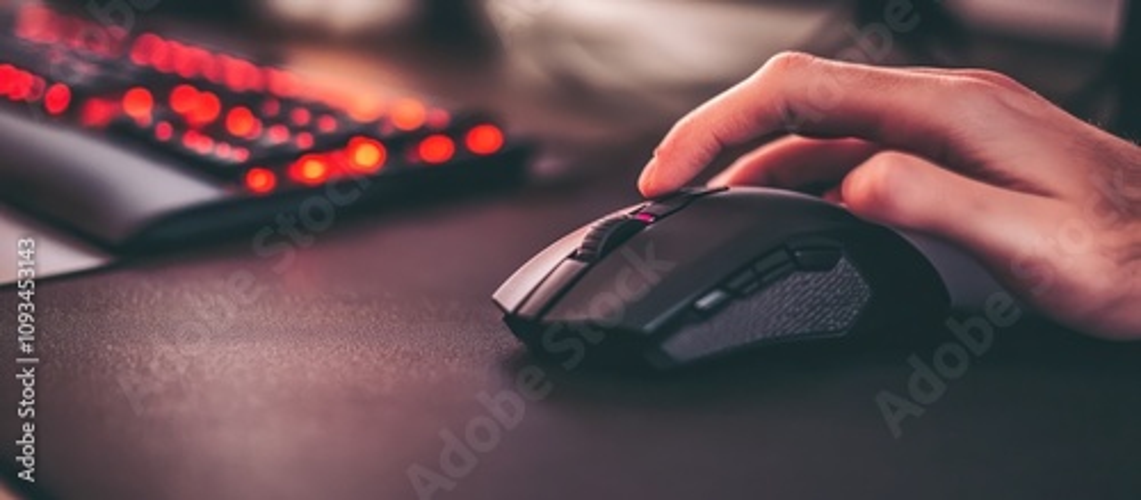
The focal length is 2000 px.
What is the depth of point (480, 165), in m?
0.648
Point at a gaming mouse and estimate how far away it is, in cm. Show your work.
Pixel: (717, 279)
Edge pixels: (494, 297), (968, 261)
Apparent size = √((968 − 494)² + (297 − 261)²) = 475 px
Physical size ≈ 11.5 cm
Distance from the camera = focal length × physical size / apparent size = 2000 × 11.5 / 475 = 48.4 cm
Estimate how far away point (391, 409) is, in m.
0.450
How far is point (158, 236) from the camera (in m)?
0.560
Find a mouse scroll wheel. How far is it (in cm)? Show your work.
Pixel: (608, 236)
Edge pixels: (576, 254), (644, 220)
Apparent size = √((644 − 576)² + (254 − 220)²) = 76 px
Physical size ≈ 1.9 cm
Distance from the camera = focal length × physical size / apparent size = 2000 × 1.9 / 76 = 50.0 cm
